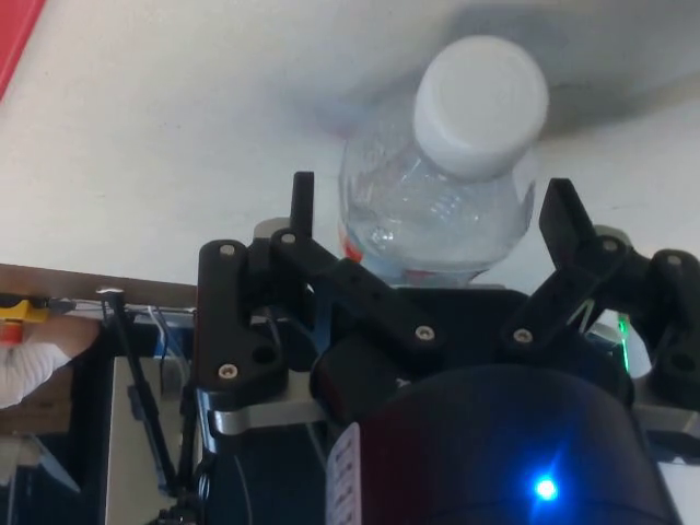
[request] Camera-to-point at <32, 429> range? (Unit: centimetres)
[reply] Approximately 325.1 cm.
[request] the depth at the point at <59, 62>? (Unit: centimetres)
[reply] Approximately 21.6 cm.
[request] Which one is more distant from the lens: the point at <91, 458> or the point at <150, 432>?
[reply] The point at <91, 458>.
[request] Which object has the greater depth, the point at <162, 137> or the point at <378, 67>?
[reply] The point at <162, 137>.
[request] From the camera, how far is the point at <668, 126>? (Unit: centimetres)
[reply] Approximately 25.2 cm.
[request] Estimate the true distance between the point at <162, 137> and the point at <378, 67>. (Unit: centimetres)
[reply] Approximately 11.0 cm.
